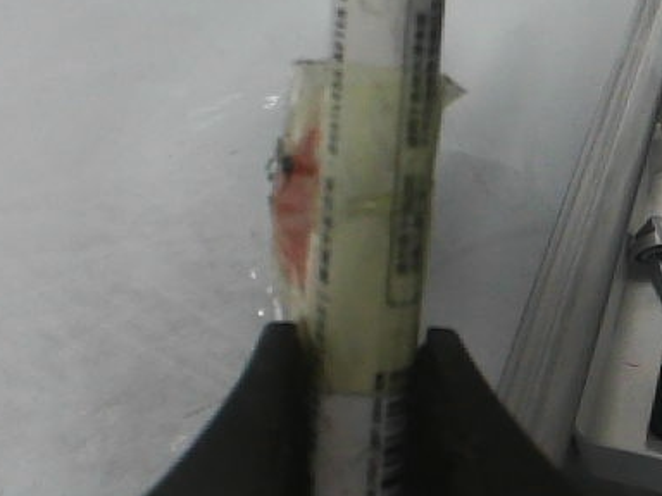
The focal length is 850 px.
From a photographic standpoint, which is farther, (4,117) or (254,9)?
(254,9)

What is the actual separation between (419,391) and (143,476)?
0.094 metres

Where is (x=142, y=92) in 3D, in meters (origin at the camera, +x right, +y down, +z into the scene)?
(-0.048, -0.039, 0.214)

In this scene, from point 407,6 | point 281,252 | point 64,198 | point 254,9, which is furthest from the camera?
point 254,9

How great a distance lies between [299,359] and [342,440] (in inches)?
0.47

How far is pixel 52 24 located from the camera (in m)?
0.212

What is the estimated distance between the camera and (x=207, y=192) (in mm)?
210

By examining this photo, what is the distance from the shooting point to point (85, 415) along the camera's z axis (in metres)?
0.177

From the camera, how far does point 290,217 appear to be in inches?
4.78

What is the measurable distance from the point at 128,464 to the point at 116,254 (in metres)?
0.045

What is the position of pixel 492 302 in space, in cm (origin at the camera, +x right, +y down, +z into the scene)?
(4.3, 1.5, 23.1)

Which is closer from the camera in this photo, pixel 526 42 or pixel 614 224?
pixel 614 224

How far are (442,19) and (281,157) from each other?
33 millimetres

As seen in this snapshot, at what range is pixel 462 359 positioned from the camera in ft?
0.345

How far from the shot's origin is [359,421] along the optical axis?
10.8 cm

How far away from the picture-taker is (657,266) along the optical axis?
429 millimetres

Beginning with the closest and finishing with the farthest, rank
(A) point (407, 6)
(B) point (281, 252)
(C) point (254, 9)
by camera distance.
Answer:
(A) point (407, 6) < (B) point (281, 252) < (C) point (254, 9)

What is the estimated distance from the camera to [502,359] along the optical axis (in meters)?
0.224

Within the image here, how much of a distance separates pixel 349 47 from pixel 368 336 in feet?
0.117

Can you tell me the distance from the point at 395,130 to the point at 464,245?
0.138 metres

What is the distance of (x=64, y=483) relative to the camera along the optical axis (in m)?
0.171

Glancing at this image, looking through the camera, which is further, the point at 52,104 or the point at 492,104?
the point at 492,104

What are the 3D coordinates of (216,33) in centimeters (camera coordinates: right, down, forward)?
(-3.2, -5.9, 23.2)
